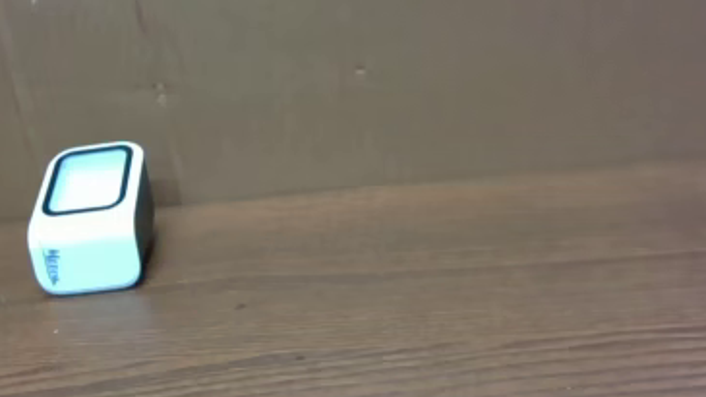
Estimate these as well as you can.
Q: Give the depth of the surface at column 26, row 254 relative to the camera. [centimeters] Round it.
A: Approx. 57 cm.
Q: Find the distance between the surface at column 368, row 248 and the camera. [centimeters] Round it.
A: Approx. 53 cm.
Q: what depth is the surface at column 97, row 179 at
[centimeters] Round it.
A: Approx. 51 cm.
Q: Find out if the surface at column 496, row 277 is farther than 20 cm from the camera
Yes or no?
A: Yes.
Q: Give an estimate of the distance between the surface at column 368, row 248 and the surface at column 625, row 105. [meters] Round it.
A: Approx. 0.28 m.
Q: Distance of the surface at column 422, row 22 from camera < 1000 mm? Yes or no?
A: Yes.
